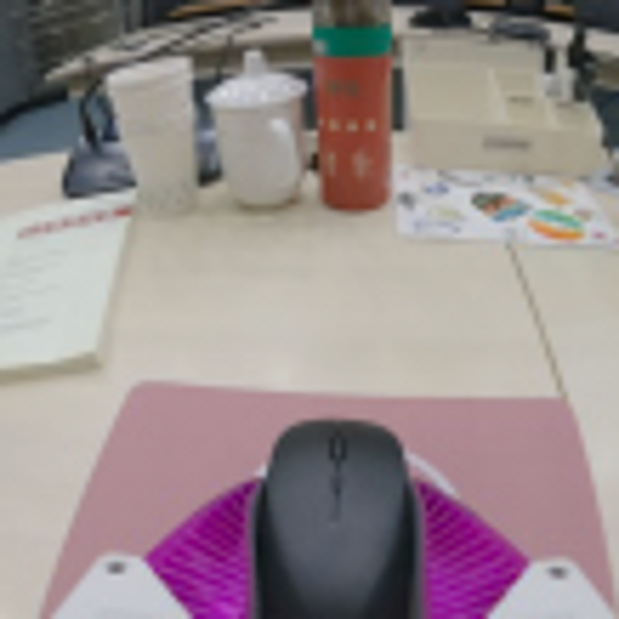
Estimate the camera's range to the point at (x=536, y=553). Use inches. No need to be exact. 8 in
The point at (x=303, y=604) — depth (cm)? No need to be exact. 13 cm
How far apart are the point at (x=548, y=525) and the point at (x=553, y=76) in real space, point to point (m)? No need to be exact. 0.51 m
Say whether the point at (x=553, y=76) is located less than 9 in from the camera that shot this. no
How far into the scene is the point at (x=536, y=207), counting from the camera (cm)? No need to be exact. 44 cm
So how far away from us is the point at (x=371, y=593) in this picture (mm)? 129 mm
